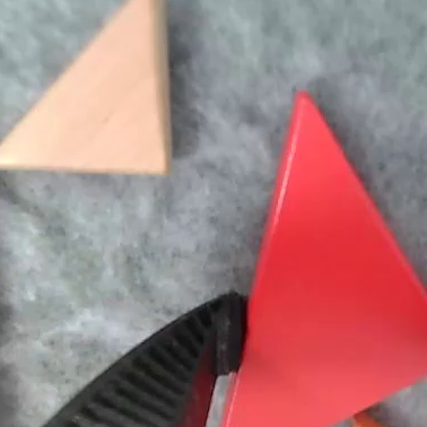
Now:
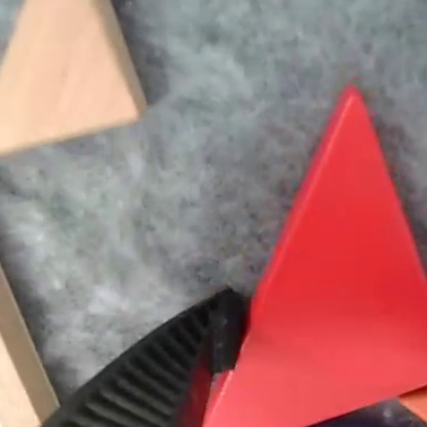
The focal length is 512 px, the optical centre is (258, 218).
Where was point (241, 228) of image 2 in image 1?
[223, 289]
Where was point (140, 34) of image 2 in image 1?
[185, 95]
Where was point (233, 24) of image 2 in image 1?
[271, 111]
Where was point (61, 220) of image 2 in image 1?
[54, 239]
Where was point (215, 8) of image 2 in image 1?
[261, 93]
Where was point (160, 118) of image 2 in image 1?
[180, 172]
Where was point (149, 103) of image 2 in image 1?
[174, 156]
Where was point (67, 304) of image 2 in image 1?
[37, 316]
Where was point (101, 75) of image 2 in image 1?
[142, 126]
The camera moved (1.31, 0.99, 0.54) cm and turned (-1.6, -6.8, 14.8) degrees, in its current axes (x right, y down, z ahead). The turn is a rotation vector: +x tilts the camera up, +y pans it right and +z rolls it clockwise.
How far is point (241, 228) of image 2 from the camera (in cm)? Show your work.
Match in image 1: (223, 289)
Lens distortion: small
Corrected for the turn = (223, 289) rotated by (1.6, 6.8, -14.8) degrees = (301, 273)
Parallax in x = 301 - 241 = 60 px
Pixels from centre = 301 - 258 = 43 px
Depth = (focal length * move right - pixels from centre * move ahead) / parallax = (512 * 1.31 - 43 * 0.54) / 60 = (670.72 - 23.22) / 60 = 647.5 / 60 = 10.8 cm
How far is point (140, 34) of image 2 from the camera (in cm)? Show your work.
Match in image 1: (185, 95)
Lens distortion: small
Corrected for the turn = (185, 95) rotated by (1.6, 6.8, -14.8) degrees = (215, 97)
Parallax in x = 215 - 140 = 75 px
Pixels from centre = 215 - 258 = -43 px
Depth = (focal length * move right - pixels from centre * move ahead) / parallax = (512 * 1.31 - (-43) * 0.54) / 75 = (670.72 - (-23.22)) / 75 = 693.94 / 75 = 9.3 cm
